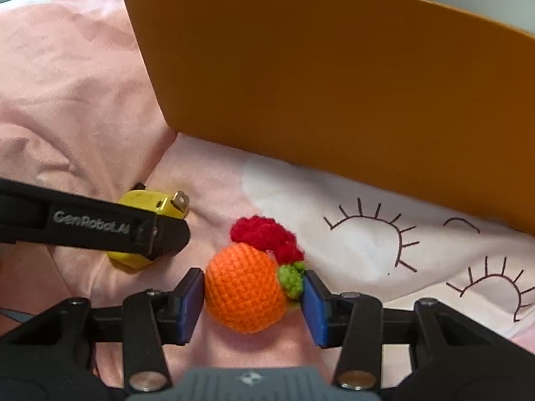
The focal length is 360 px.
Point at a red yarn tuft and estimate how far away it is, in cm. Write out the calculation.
Pixel: (269, 237)
Edge pixels: (235, 222), (303, 255)
Size in pixels = √((303 - 235)² + (255 - 222)²) = 76 px
Actual size ≈ 3.1 cm
Distance from the camera = focal length · actual size / size in pixels = 360 · 3.1 / 76 = 14.7 cm
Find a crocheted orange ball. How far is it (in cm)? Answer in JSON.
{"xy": [245, 292], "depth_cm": 12.8}
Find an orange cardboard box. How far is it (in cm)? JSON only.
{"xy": [355, 88], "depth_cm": 15.6}
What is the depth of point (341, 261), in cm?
18.8
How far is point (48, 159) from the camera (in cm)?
21.7
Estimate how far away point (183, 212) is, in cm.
22.1
